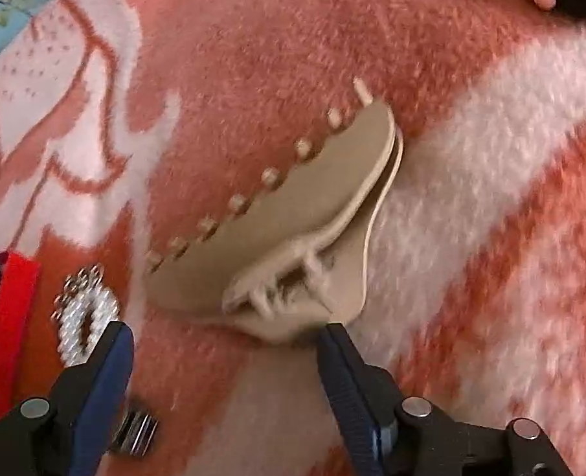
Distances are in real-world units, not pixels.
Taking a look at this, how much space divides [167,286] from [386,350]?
0.082 metres

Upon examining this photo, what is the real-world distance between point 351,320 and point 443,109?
81 millimetres

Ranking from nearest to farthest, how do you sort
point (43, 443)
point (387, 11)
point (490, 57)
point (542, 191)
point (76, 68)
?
1. point (43, 443)
2. point (542, 191)
3. point (490, 57)
4. point (387, 11)
5. point (76, 68)

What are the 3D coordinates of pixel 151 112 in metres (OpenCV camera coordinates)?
(-0.100, -0.091, 0.266)

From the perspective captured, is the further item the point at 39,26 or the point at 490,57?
the point at 39,26

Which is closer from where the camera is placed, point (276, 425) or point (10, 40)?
point (276, 425)

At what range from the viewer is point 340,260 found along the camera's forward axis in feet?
0.392

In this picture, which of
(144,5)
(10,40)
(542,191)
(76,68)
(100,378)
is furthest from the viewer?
(10,40)

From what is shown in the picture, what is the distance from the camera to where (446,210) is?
12.0 centimetres

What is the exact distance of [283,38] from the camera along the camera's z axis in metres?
0.204

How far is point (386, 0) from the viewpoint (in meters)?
0.168

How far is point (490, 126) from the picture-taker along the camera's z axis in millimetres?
120

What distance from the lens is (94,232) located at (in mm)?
263

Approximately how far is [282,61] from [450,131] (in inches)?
4.27

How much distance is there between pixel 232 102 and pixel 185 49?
0.286 feet

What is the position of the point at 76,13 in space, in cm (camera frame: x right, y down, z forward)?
(-21.7, -23.7, 32.5)

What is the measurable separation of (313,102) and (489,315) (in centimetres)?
12.0

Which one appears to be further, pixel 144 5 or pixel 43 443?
pixel 144 5

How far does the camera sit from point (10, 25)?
0.364 m

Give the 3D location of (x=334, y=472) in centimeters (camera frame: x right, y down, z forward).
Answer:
(1.5, 6.8, 10.3)

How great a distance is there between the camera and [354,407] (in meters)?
0.085

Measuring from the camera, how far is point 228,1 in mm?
249

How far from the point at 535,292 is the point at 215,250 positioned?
102mm
